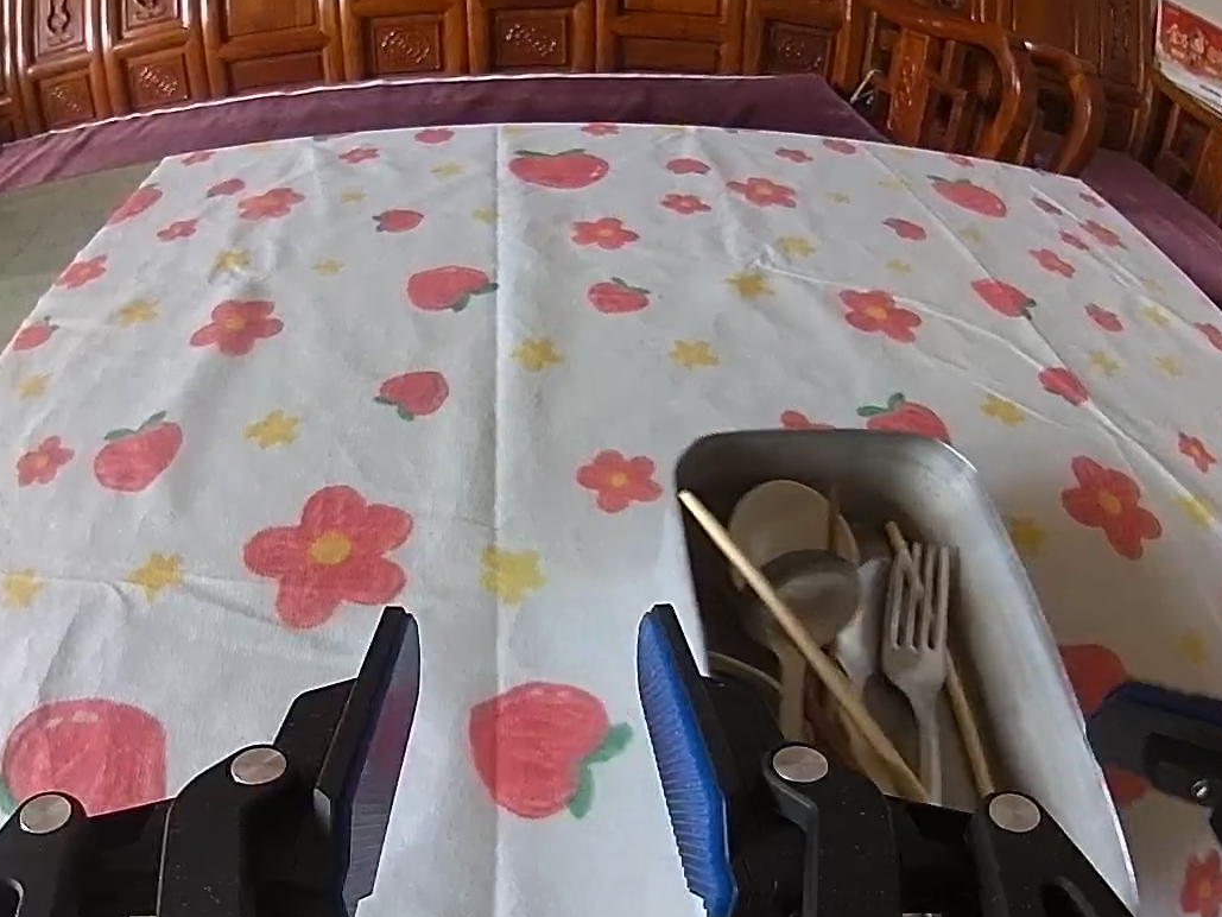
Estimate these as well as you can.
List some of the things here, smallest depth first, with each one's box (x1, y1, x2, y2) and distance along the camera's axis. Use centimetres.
metal tray: [675, 430, 1136, 906]; 21.0 cm
silver fork: [880, 543, 951, 803]; 23.5 cm
metal spoon: [742, 550, 862, 740]; 24.1 cm

